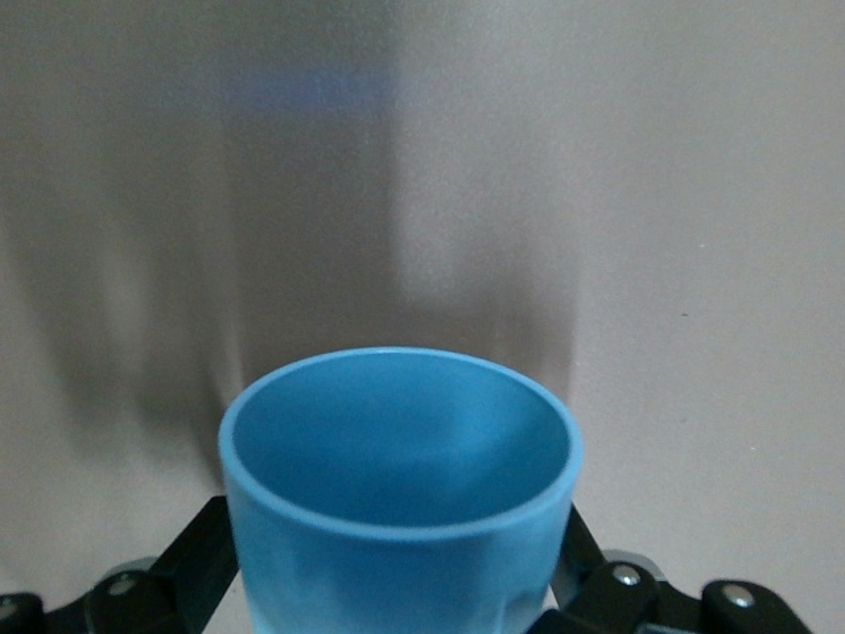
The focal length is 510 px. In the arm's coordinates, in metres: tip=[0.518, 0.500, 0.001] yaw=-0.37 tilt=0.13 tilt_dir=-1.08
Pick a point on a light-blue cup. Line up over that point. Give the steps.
Light-blue cup: at (396, 502)
Going straight down, the gripper lands at: (391, 505)
Offset right in the image ≈ 0.001 m
Offset up in the image ≈ 0.004 m
Image right, in the arm's axes = (cos(yaw), sin(yaw)) = (cos(-0.37), sin(-0.37)) = (0.932, -0.362)
Image up, in the arm's axes = (-sin(yaw), cos(yaw)) = (0.362, 0.932)
Move = offset right * image right + offset up * image up = 0.001 * (0.932, -0.362) + 0.004 * (0.362, 0.932) = (0.002, 0.003) m
Goal = tip + move = (0.518, 0.500) + (0.002, 0.003) = (0.520, 0.503) m
Length of the move = sqrt(0.002^2 + 0.003^2) = 0.004 m
Lined up to begin with (within 0.02 m)? 0.004 < 0.02, so yes
